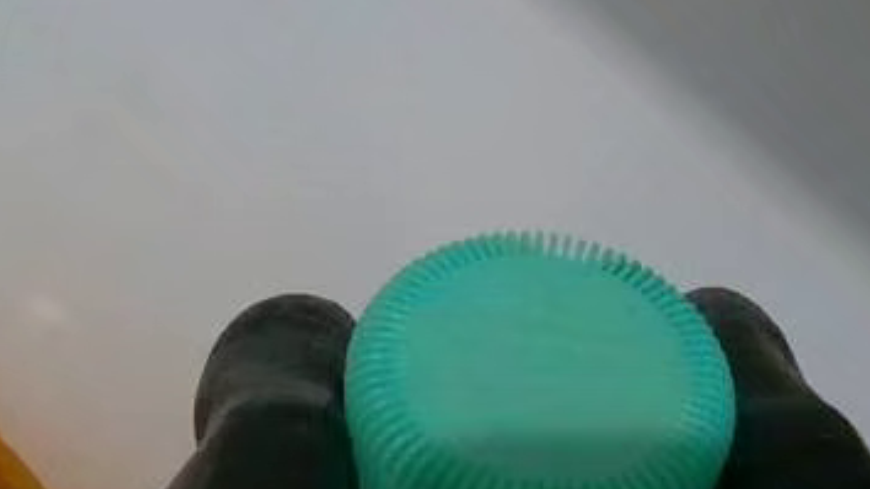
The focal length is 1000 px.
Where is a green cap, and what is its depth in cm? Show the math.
Position in the image: (541, 404)
Edges: (352, 438), (728, 438)
Span in the image = 728 - 352 = 376 px
Actual span: about 2.8 cm
Depth = focal length * actual span / span in the image = 1000 * 2.8 / 376 = 7.4 cm
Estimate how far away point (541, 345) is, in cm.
7.9
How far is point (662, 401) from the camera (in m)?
0.075
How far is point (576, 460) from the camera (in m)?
0.073
